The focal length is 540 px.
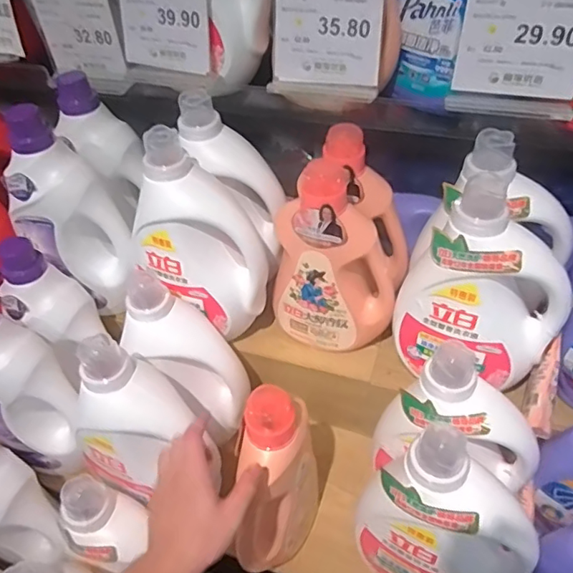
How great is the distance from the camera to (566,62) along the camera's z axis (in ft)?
2.170

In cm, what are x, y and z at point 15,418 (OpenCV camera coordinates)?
(-39.7, 19.3, 77.0)

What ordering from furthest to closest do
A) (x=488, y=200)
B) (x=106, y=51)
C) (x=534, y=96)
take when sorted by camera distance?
1. (x=106, y=51)
2. (x=534, y=96)
3. (x=488, y=200)

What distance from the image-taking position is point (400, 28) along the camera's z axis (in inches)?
28.97

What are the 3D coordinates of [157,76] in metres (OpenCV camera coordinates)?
(-0.202, -0.329, 0.837)

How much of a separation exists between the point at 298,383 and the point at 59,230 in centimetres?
45.7

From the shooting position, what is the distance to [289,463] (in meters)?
0.634

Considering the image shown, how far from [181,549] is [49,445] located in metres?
0.431

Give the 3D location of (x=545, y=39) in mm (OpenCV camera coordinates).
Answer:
(309, -295, 654)

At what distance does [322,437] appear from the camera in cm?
93.4

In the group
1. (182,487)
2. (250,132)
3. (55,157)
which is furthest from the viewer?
(250,132)

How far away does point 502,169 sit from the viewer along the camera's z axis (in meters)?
0.693

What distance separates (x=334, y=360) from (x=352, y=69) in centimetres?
42.6

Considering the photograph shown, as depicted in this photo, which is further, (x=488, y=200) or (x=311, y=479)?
(x=311, y=479)

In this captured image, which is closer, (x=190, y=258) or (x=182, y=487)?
(x=182, y=487)

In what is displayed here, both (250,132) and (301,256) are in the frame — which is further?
(250,132)

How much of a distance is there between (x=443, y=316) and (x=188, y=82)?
0.505 m

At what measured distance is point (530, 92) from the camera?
68.8cm

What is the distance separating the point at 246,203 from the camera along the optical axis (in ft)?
2.805

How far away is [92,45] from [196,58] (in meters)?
0.206

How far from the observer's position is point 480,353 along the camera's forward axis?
71.0 cm

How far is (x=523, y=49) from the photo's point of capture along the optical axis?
0.665 m

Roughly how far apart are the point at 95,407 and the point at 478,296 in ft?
1.611
